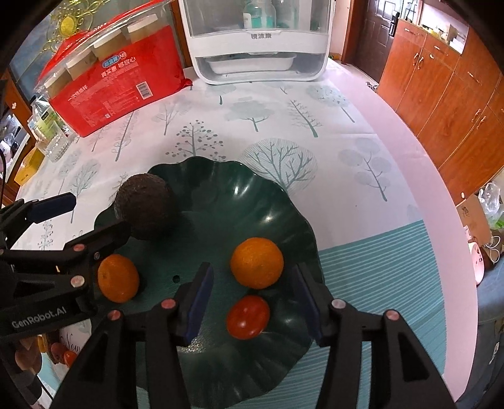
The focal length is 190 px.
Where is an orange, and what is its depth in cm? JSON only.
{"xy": [256, 263], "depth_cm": 13.4}
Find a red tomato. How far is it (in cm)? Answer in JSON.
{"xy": [247, 318], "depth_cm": 12.2}
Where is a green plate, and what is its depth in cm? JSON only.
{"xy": [228, 205], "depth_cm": 18.3}
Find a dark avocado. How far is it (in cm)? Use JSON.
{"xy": [146, 202], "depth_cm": 14.0}
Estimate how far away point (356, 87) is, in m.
0.301
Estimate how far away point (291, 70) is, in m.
0.289
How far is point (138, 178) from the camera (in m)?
0.148
